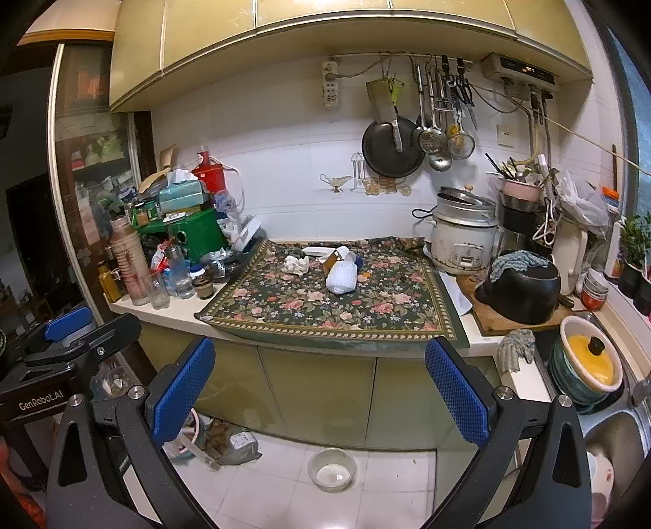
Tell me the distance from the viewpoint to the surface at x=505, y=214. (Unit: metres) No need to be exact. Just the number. 0.74
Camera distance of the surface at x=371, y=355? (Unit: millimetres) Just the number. 579
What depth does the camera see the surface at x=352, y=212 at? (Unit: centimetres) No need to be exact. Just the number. 101
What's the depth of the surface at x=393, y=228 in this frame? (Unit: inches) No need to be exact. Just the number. 39
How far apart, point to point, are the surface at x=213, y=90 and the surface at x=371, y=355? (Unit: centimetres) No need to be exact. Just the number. 121
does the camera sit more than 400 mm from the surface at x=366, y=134 yes
